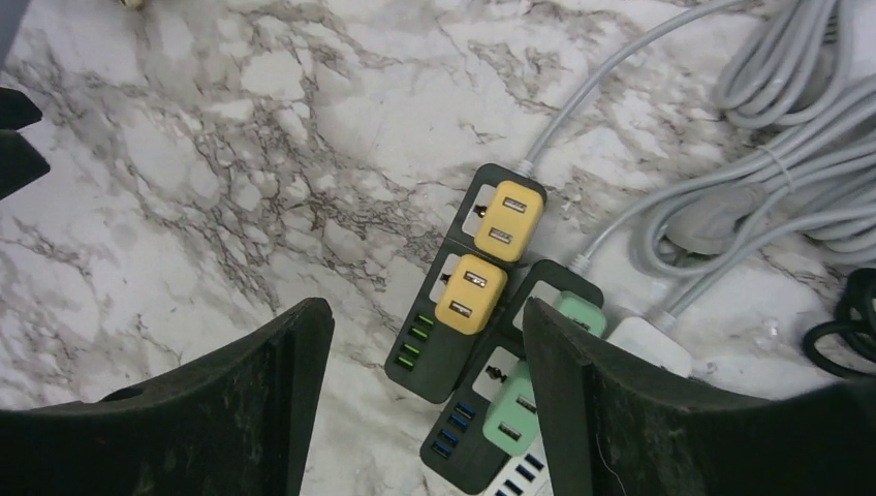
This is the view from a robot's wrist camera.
Question: In the real world, how wide is the yellow plug seen at (512, 214)? (in cm) Answer in JSON.
Answer: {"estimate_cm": 2.7}

Question: So how long's the yellow plug seen at (512, 214)? (in cm) Answer in JSON.
Answer: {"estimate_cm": 4.0}

Question: Tell me how far into the scene the yellow plug seen at (512, 214) sits, measured from the camera. (in cm) Answer in JSON.
Answer: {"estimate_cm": 23.9}

